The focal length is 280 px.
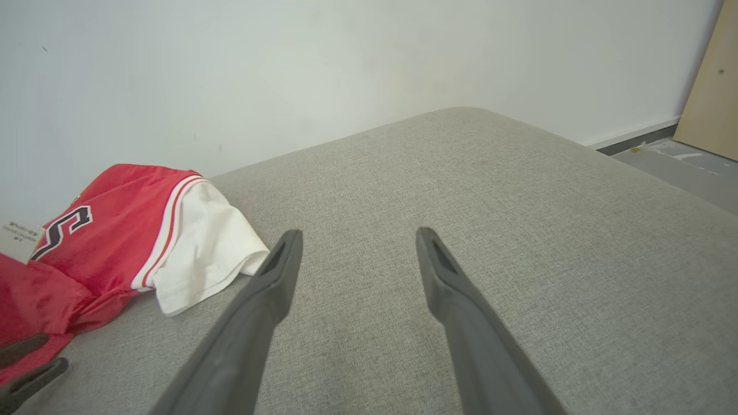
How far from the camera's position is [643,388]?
0.135 meters

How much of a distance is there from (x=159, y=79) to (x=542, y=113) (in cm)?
84.3

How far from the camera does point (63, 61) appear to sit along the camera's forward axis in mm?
453

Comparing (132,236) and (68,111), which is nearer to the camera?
(132,236)

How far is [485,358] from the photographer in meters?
0.065

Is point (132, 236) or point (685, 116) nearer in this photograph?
point (132, 236)

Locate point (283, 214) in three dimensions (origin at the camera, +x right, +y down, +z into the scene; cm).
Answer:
(-8.7, -1.5, 28.6)

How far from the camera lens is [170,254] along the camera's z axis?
22.1cm

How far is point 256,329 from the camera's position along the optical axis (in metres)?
0.071

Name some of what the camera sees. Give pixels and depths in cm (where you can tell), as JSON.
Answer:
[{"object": "garment", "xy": [115, 230], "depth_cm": 22.6}, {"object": "wooden panel", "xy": [712, 86]}]

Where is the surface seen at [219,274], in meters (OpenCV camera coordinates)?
(-0.117, 0.034, 0.218)

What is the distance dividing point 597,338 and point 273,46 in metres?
0.622

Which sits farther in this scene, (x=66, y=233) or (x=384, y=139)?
(x=384, y=139)

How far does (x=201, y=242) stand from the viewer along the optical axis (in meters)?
0.227

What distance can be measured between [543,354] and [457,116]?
398mm

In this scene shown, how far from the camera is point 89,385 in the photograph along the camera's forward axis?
180mm

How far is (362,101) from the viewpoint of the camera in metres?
0.604

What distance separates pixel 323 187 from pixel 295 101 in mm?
352
